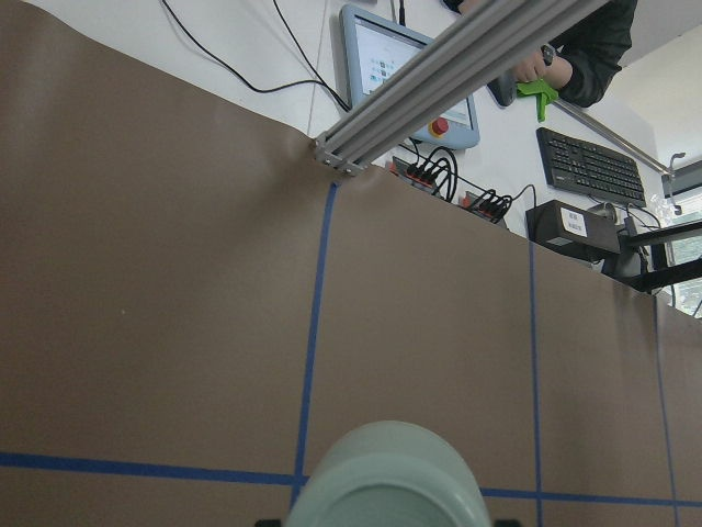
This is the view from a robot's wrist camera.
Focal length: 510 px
For my depth test, please say which of the point at column 409, row 292 and the point at column 48, row 29 is the farther object.
Answer:
The point at column 409, row 292.
Pick the nearer of the point at column 603, row 54 and the point at column 23, row 425.
Answer:
The point at column 23, row 425.
The point at column 470, row 336: more than 20 in from the lens or not?
Answer:
Yes.
Estimate depth: the point at column 180, row 260.
Answer:
19.9 in.
